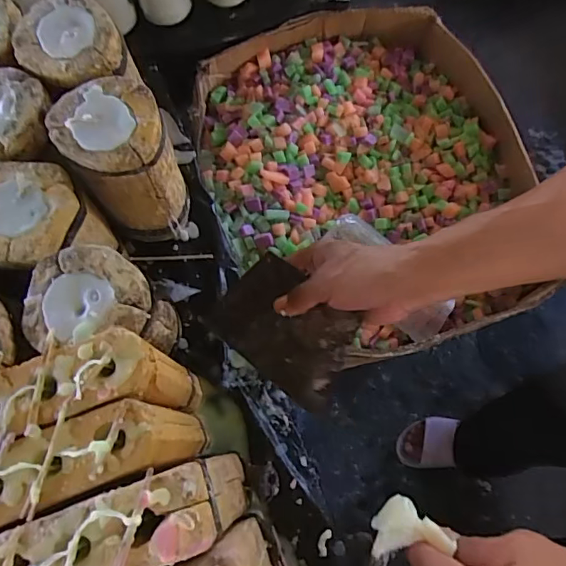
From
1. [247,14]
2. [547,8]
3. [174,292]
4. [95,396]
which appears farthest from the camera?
[547,8]

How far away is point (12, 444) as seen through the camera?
30.0cm

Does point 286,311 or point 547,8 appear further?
point 547,8

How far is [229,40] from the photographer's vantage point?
631mm

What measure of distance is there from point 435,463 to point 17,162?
3.514 ft

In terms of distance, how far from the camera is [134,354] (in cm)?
31.3

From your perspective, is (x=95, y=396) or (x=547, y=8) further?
(x=547, y=8)

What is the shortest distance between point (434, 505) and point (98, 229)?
1041mm

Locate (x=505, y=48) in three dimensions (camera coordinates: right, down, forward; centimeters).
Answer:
(66.5, -70.3, 148.4)

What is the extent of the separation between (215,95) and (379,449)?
0.873 meters

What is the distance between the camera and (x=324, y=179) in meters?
0.659

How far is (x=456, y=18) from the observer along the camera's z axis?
1532 millimetres

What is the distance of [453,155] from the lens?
651mm

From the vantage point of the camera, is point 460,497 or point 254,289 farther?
point 460,497

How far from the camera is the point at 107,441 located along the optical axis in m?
0.297

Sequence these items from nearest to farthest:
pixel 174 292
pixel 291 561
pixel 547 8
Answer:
pixel 174 292 < pixel 291 561 < pixel 547 8

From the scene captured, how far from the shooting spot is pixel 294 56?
0.682 meters

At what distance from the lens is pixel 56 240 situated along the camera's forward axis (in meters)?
0.407

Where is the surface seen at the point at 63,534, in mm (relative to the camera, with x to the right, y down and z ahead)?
(-125, 142, 281)

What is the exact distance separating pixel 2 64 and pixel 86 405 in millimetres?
326

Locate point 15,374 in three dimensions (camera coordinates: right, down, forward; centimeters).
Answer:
(-16.9, 5.8, 31.3)

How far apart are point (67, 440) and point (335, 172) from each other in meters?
0.476

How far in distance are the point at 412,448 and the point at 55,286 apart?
0.992 meters
